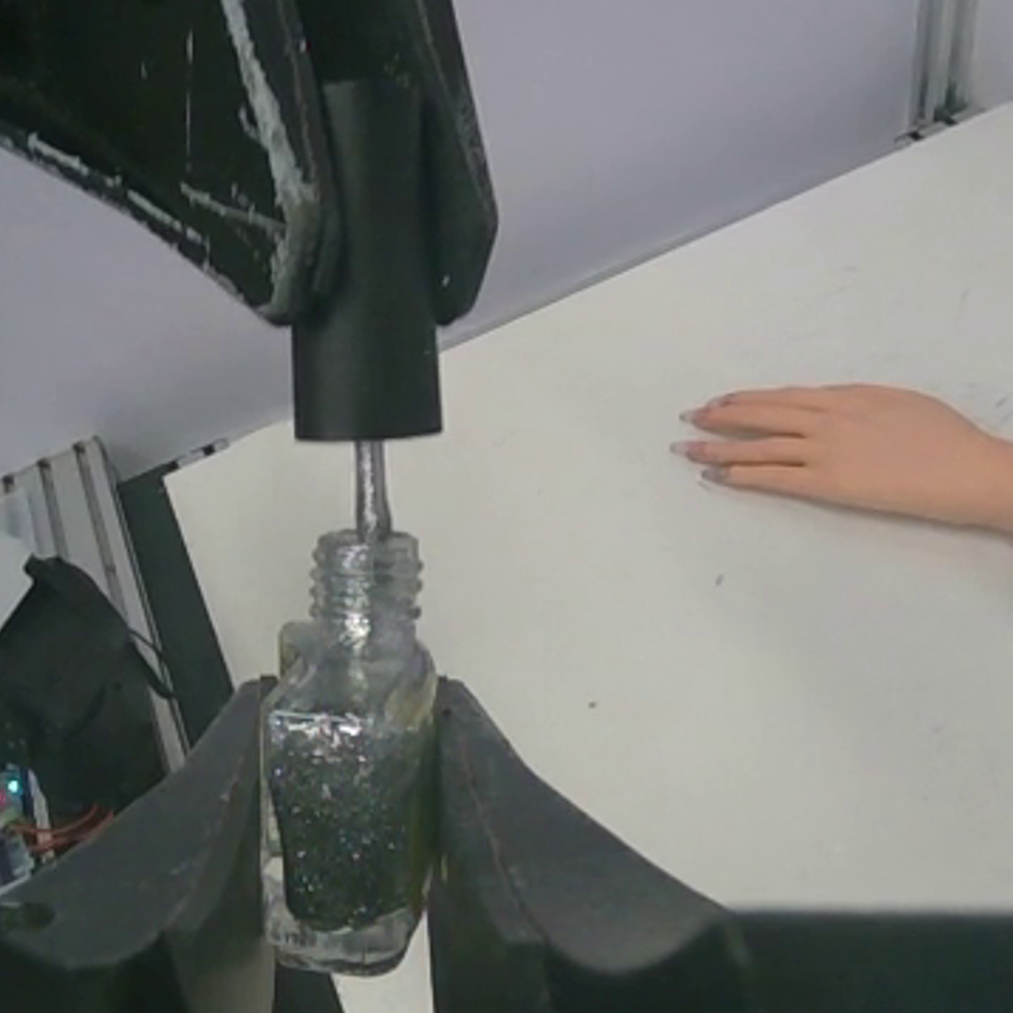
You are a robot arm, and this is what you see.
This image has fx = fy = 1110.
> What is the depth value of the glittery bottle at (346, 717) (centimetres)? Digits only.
11.0
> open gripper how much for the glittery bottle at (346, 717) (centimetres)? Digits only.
1.8
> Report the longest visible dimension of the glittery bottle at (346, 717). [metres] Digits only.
0.047
